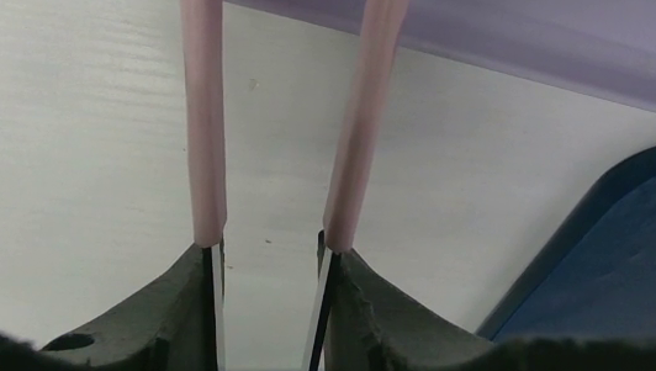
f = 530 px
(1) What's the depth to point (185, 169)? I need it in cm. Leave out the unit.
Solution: 16.4
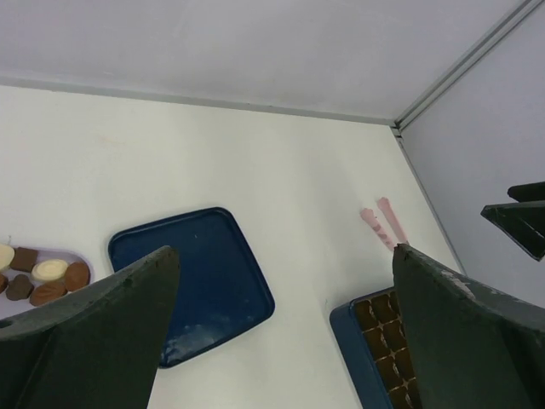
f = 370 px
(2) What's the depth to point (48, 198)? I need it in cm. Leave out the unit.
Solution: 48.1
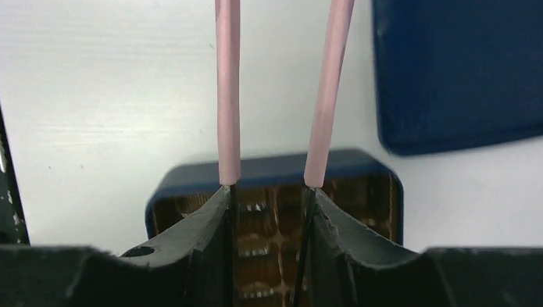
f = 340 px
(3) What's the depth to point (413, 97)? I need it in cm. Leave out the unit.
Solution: 27.8
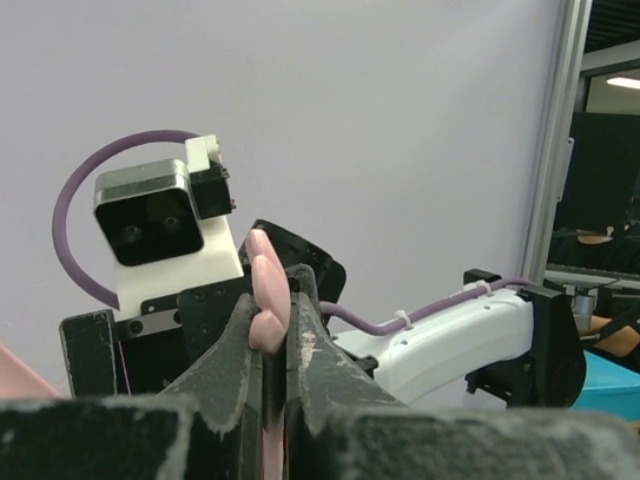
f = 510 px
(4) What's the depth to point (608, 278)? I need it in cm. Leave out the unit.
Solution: 95.5
